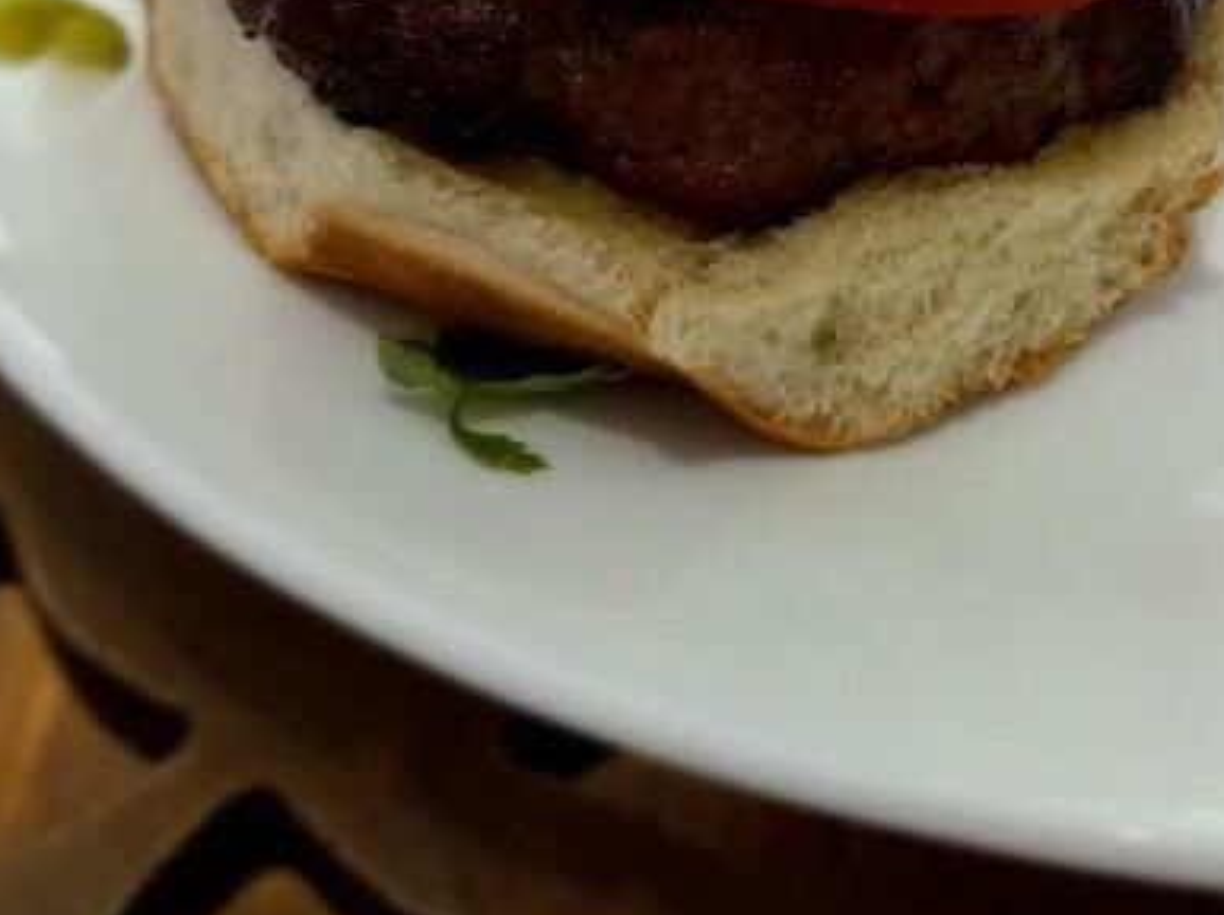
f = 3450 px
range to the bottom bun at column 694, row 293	0.281 metres
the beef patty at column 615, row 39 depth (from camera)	0.286 metres
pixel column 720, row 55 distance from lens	0.285 metres
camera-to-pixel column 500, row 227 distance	0.286 metres
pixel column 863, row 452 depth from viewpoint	0.287 metres
